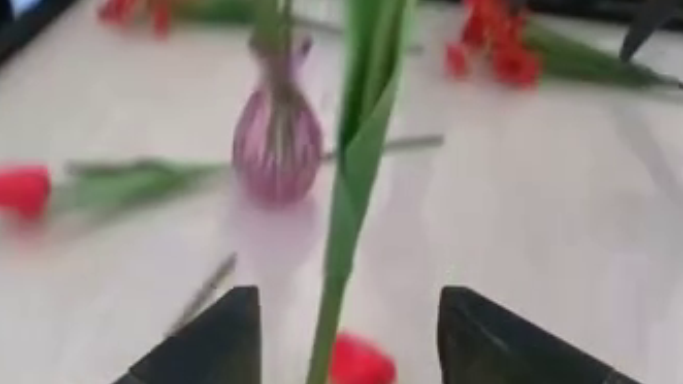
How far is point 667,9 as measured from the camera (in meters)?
0.32

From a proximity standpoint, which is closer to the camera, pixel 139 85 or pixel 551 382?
pixel 551 382

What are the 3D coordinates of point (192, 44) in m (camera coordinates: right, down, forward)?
(-0.136, -0.134, 0.603)

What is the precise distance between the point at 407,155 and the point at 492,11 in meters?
0.19

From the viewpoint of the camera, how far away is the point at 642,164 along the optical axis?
0.51m

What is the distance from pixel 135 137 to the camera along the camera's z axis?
0.49 metres

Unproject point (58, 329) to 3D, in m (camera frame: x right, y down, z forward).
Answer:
(-0.151, 0.073, 0.343)

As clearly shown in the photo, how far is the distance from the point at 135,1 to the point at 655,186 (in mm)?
473

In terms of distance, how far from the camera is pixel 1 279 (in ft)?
1.20

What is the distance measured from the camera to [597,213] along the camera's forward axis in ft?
1.52

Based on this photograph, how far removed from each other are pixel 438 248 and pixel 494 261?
0.03 metres

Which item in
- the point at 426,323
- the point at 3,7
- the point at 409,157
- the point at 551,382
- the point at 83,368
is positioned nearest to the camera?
the point at 551,382

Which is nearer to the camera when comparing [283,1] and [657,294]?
[283,1]

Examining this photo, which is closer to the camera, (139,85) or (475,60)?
(139,85)

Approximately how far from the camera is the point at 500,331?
3.48 inches

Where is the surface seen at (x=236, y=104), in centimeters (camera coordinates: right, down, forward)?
(-8.5, -7.0, 53.2)

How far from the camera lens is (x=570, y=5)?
2.305ft

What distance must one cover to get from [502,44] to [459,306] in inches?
20.88

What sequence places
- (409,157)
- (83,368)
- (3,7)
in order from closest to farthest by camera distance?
(83,368) < (409,157) < (3,7)

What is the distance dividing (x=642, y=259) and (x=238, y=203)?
0.26 meters

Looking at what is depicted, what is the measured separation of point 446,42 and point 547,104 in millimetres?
123

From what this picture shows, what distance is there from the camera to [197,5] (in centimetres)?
62.5

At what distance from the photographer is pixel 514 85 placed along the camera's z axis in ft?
1.93
